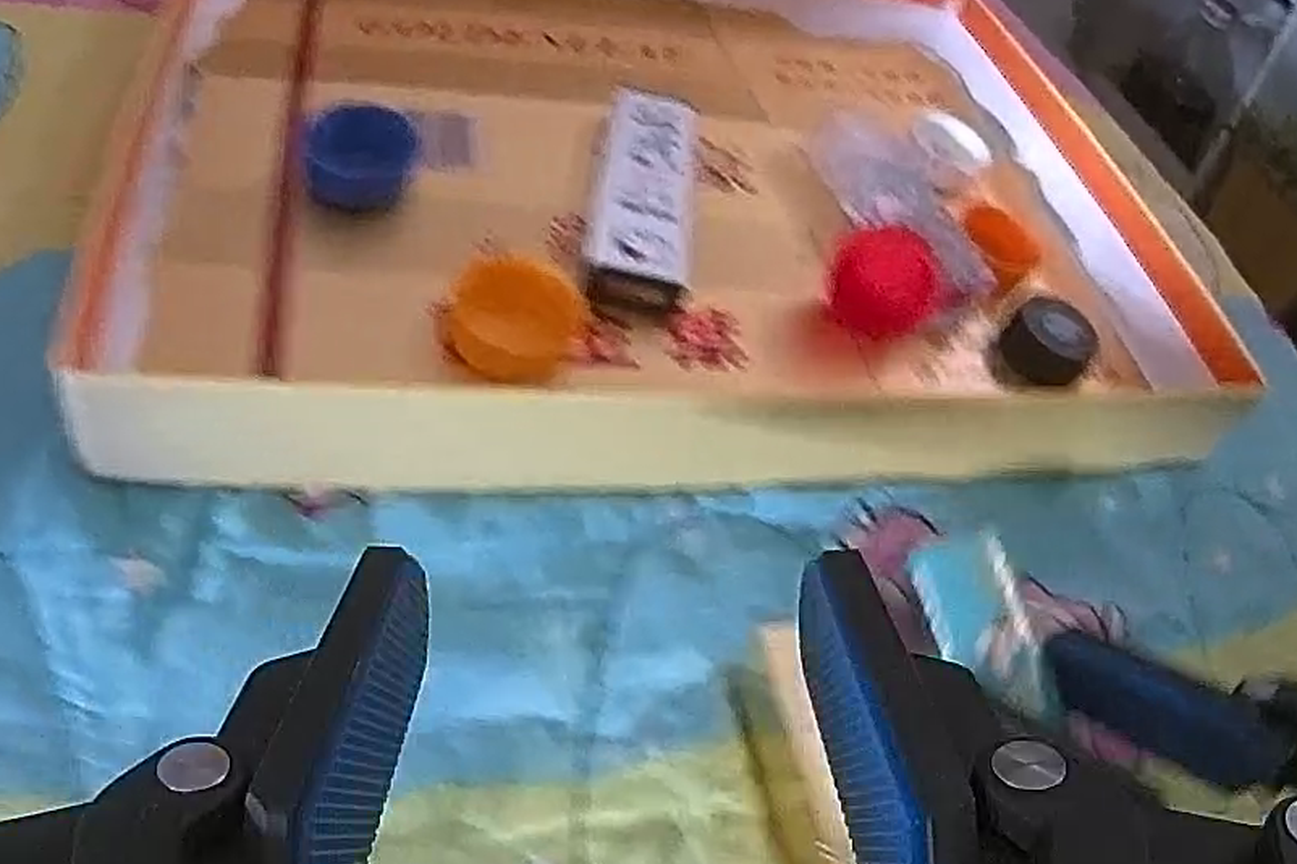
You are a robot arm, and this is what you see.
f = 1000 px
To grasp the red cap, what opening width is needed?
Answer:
31 mm
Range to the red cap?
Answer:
253 mm
